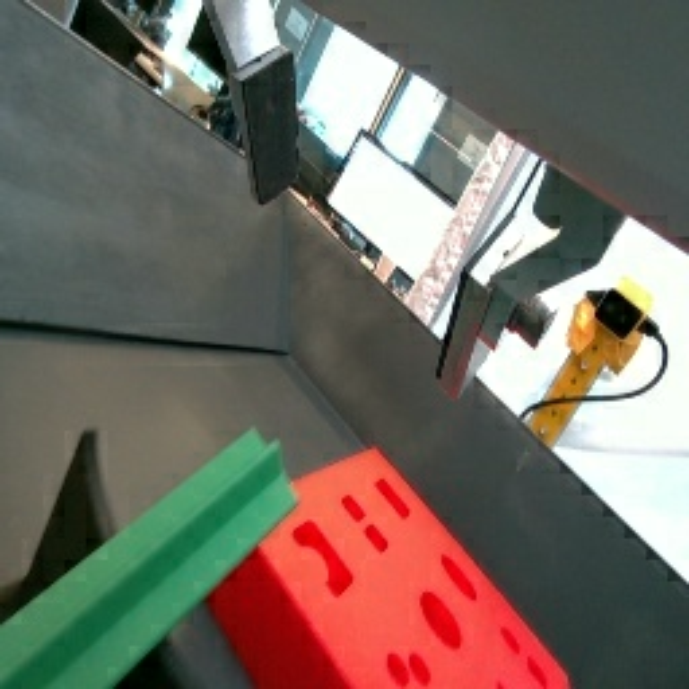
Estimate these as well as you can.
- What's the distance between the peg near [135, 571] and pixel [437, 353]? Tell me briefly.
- Just about 466 mm.
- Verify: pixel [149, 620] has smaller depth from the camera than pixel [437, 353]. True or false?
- true
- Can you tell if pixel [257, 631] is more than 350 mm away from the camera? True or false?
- false
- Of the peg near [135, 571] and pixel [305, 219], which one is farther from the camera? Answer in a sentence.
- I'd go with pixel [305, 219].
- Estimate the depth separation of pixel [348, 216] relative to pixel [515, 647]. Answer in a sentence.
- The gap is 2124 mm.
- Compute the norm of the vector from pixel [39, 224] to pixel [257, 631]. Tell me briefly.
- Around 288 mm.
